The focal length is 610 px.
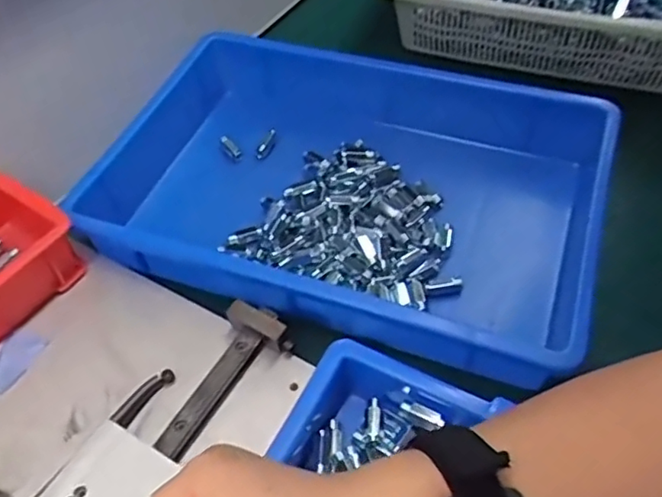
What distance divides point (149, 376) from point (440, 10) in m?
0.412

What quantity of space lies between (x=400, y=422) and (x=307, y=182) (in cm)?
22.2

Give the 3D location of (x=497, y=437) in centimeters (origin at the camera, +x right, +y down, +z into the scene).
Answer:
(8.3, 9.4, 30.0)

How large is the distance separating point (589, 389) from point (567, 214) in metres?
0.218

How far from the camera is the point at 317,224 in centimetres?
45.6

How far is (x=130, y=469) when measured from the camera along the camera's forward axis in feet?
1.045

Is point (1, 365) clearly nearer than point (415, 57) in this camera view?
Yes

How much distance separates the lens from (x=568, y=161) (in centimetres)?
49.7

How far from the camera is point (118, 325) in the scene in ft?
1.369

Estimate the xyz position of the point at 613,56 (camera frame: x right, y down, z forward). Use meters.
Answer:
(0.250, -0.170, 0.536)

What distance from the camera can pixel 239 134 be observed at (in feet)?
1.804

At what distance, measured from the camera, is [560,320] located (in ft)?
1.359

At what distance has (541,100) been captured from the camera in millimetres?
469

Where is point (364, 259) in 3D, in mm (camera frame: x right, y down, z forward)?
(25, 8, 438)

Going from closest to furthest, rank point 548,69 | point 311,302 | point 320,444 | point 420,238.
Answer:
point 320,444 → point 311,302 → point 420,238 → point 548,69

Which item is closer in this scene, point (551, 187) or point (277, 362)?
point (277, 362)

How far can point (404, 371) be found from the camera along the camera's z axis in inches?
14.25

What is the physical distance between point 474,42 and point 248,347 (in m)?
0.377

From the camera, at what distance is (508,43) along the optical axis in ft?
1.859

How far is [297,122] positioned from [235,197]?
11.9cm

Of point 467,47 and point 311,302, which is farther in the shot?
point 467,47

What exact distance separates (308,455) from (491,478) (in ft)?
0.438

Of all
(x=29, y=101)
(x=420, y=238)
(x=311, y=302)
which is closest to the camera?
(x=311, y=302)
